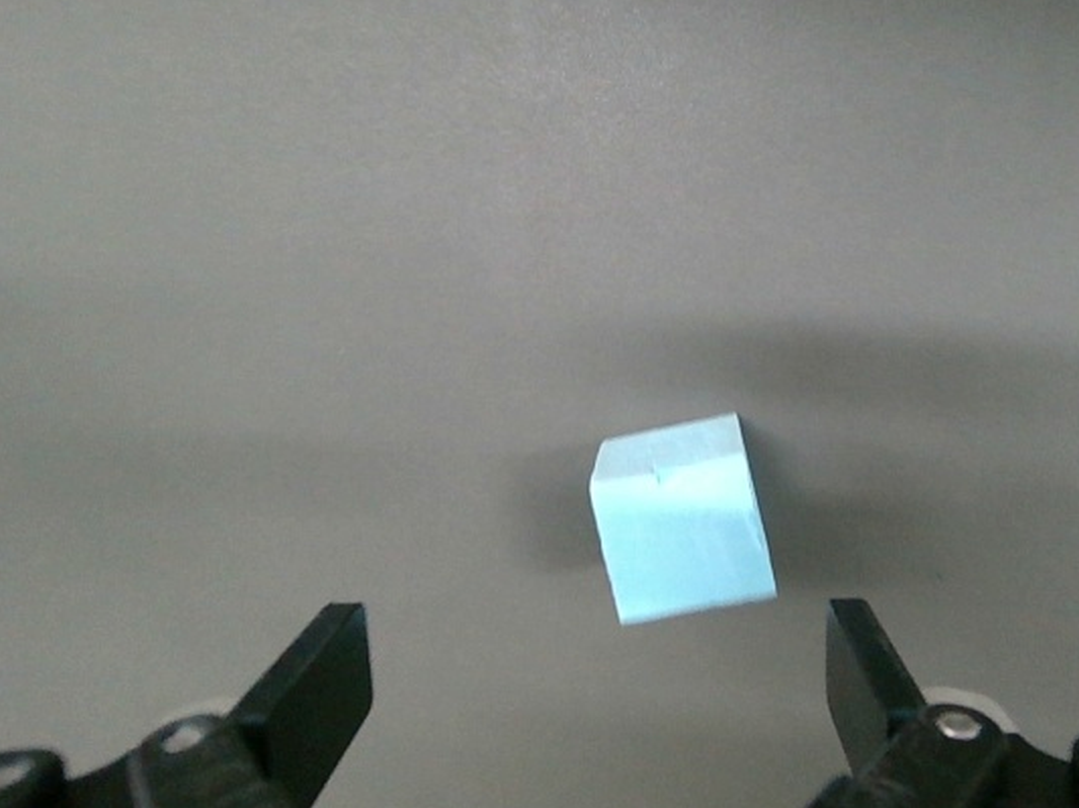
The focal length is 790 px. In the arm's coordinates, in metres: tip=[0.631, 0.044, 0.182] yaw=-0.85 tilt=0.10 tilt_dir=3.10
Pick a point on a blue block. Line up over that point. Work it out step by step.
Blue block: pixel (673, 497)
Spot straight below the gripper: (648, 462)
Gap right in the picture: about 0.010 m
Gap up in the picture: about -0.010 m
Picture right, in the arm's axes = (cos(yaw), sin(yaw)) = (cos(-0.85), sin(-0.85)) = (0.660, -0.751)
Picture up, in the arm's axes = (-sin(yaw), cos(yaw)) = (0.751, 0.660)
Move = gap right * picture right + gap up * picture up = 0.010 * (0.660, -0.751) + (-0.010) * (0.751, 0.660) = (-0.001, -0.014) m
Goal = tip + move = (0.631, 0.044) + (-0.001, -0.014) = (0.630, 0.030) m
Distance to move = sqrt((-0.001)^2 + (-0.014)^2) = 0.014 m
Lined up to begin with (within 0.02 m)? 0.014 < 0.02, so yes
